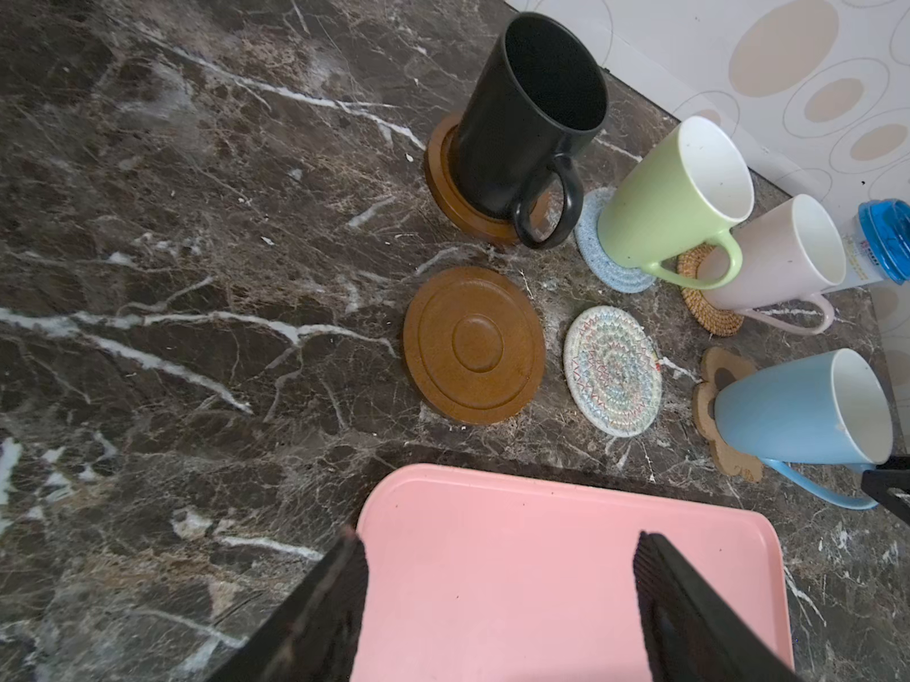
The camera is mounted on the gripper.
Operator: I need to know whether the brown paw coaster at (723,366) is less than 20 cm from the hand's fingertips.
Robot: No.
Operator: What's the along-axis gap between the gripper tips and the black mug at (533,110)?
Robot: Roughly 0.190 m.
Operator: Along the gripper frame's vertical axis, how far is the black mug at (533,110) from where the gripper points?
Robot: Up by 0.100 m.
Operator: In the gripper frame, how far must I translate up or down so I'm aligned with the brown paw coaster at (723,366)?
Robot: Down by 0.114 m.
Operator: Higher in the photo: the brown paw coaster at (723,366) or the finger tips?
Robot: The brown paw coaster at (723,366).
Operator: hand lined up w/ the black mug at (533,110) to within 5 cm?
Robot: No.
